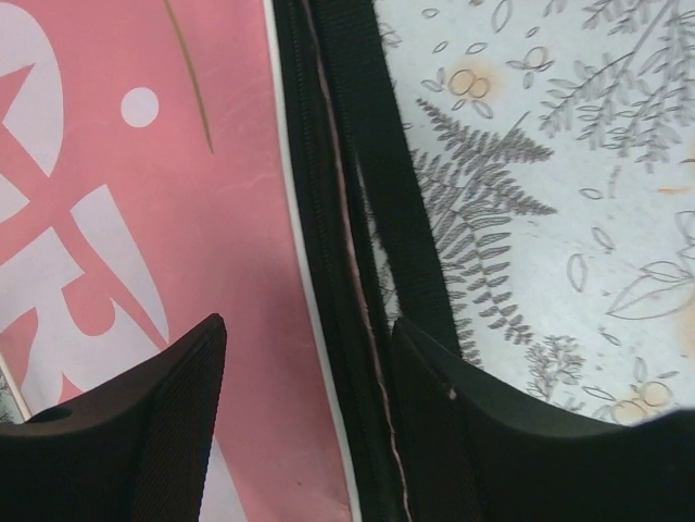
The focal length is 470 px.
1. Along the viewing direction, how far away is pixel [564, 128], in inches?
6.3 inches from the camera.
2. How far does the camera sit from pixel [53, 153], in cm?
Close to 19.0 centimeters.
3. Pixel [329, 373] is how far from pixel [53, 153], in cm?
approx 14.8 centimeters
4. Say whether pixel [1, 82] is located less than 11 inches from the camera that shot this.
Yes
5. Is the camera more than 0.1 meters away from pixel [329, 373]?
Yes
